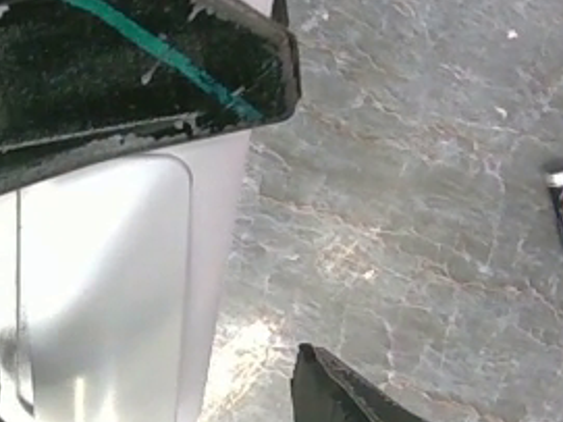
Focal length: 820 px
Input: Find out if point <273, 57> is farther than 5.6 cm from the camera
(Y/N)
Output: Y
Input: Estimate the camera's range to point <466, 92>. A rough figure will do. Tell me briefly.
Output: It's 30 cm away.
Input: Please compare point <333, 348> and point <329, 396> and say which is nearer to the camera. Tell me briefly.
Output: Going with point <329, 396>.
Input: Estimate the camera's range to point <345, 69>. A rough figure will do. Tell me briefly.
Output: 30 cm from the camera.
Input: When you look at this picture and think about how far things are from the camera, which would you say is nearer, point <418, 292> or point <92, 161>? Tell me briefly.
Output: Point <92, 161> is nearer.
Input: Measure point <345, 69> to point <418, 292>, straight line. A rough figure will do. Tell me briefly.
Output: It's about 9 cm.
Input: Give the 3D distance separating point <273, 57> and point <329, 396>. A rough figure will do. Tell me briefly.
Output: I get 5 cm.
